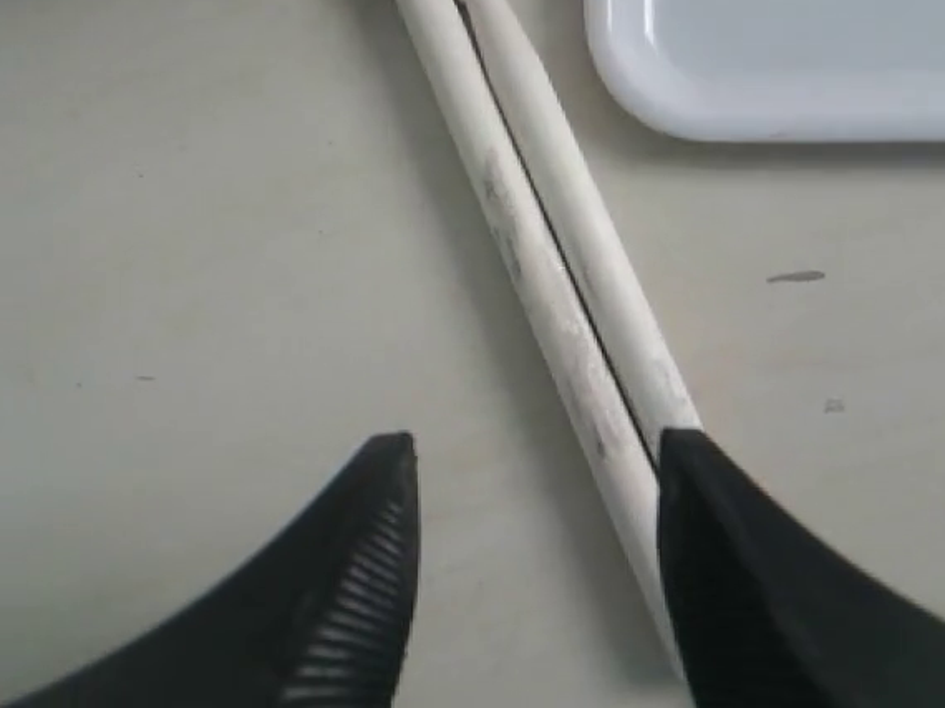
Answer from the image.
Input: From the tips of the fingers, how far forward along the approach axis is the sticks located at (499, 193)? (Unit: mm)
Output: roughly 97 mm
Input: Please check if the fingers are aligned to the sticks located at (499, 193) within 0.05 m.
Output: yes
